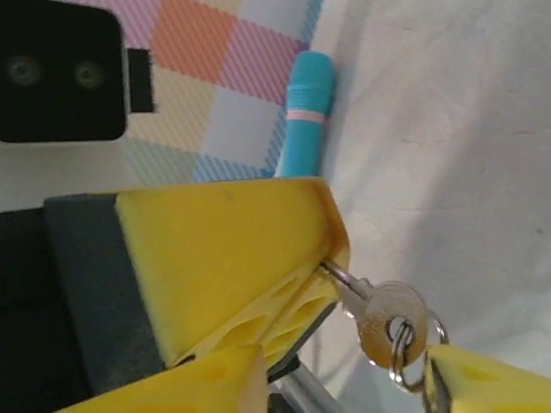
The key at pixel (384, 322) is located 11 mm from the end effector's fingertips.
